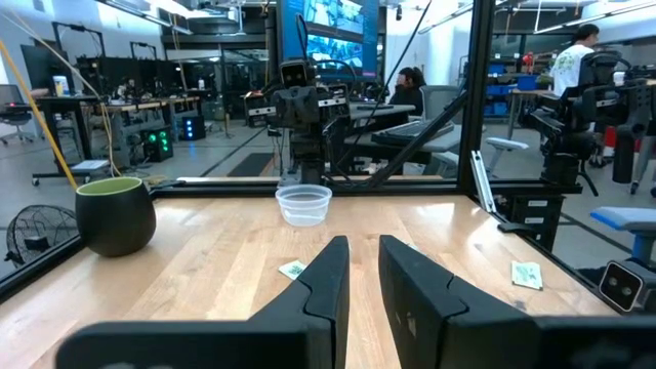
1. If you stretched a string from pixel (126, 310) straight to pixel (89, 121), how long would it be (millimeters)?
Roughly 4397 millimeters.
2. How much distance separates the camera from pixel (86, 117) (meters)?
3.772 meters or so.
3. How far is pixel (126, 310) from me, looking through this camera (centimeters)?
That's 38.5 centimeters.
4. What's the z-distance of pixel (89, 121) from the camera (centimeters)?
About 383.1 centimeters from the camera.
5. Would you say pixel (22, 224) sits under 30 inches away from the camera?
nope
